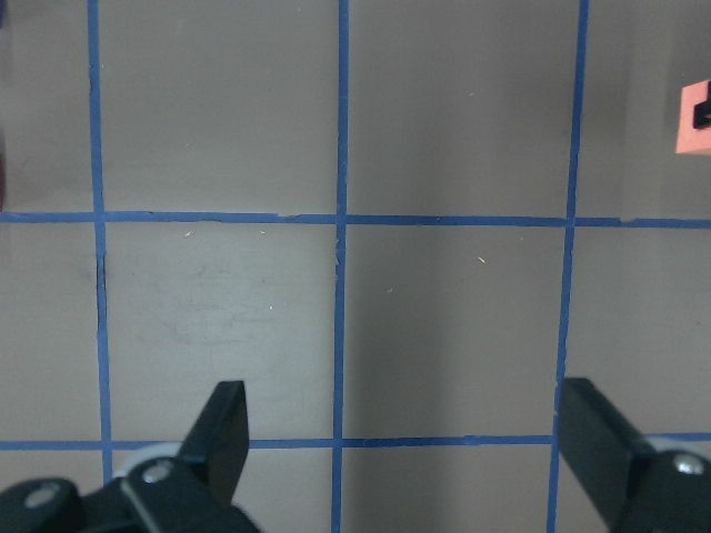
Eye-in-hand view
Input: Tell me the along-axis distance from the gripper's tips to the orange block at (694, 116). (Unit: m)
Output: 0.292 m in the pointing direction.
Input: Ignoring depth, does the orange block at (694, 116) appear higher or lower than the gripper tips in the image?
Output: In the image, the orange block at (694, 116) appears higher than the gripper tips.
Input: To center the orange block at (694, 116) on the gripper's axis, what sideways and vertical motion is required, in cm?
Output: Shift 24.9 cm right and 10.3 cm up.
